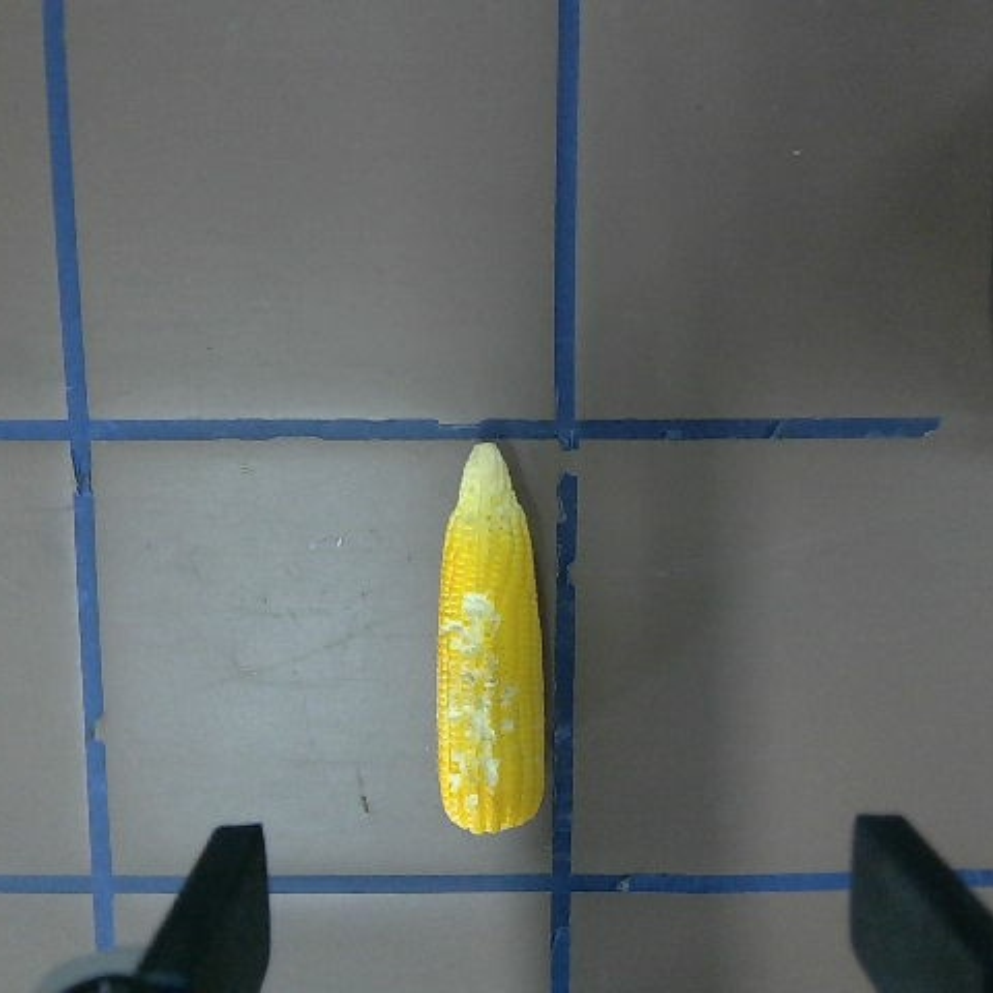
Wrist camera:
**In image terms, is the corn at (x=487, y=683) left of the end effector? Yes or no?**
Yes.

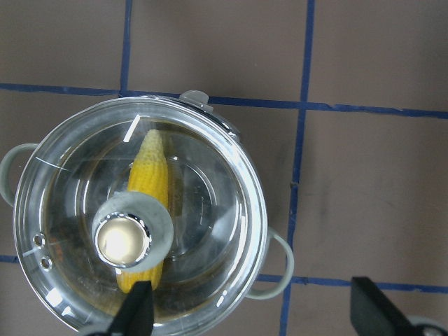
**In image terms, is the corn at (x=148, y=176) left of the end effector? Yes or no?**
Yes.

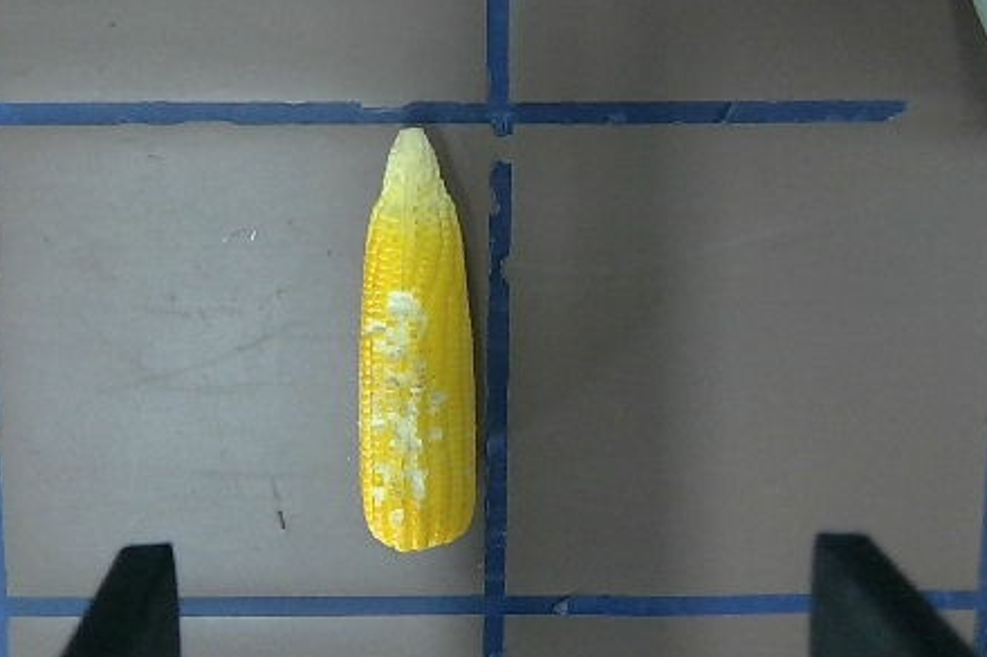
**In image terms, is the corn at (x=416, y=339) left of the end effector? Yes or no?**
Yes.

